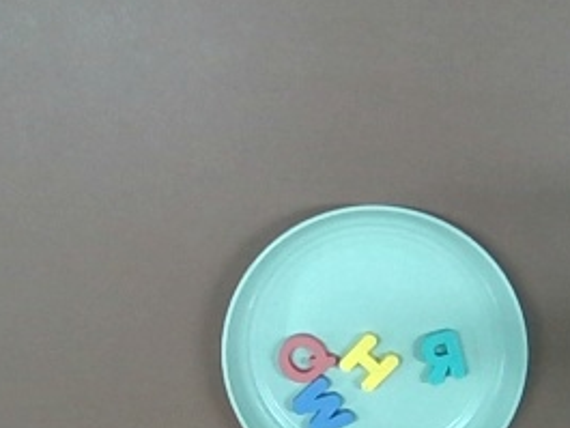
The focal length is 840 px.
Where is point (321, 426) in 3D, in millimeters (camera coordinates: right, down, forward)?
(25, 146, 568)

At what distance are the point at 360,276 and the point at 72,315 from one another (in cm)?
20.1

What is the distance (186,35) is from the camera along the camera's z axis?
551mm

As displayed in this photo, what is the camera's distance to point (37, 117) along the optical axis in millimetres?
563

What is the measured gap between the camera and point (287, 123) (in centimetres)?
55.4

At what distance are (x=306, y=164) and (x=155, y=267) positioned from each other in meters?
0.125

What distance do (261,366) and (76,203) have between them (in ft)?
0.550

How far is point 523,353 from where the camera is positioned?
536mm

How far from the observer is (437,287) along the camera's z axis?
555mm

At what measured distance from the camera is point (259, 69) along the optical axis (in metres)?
0.551

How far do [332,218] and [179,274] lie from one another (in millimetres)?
114

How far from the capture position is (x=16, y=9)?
0.555 meters

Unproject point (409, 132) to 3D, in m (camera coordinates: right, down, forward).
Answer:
(0.082, -0.053, 0.550)

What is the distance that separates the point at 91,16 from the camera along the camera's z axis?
0.553 metres

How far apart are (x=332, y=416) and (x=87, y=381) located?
0.173m

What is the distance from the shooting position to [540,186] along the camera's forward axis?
0.549 metres

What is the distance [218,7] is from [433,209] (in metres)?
0.194

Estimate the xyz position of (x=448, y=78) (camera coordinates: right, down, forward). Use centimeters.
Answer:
(10.7, -8.8, 54.4)
